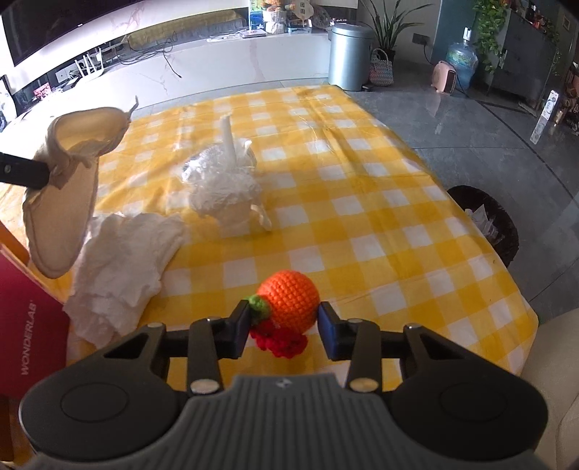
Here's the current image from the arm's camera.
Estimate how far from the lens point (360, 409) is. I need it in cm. 4.9 cm
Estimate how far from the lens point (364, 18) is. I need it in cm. 136.4 cm
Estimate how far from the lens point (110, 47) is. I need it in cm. 110.3 cm
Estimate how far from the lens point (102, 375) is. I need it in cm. 5.2 cm
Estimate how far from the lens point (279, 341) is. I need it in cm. 13.4 cm
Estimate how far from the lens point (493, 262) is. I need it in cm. 24.4 cm
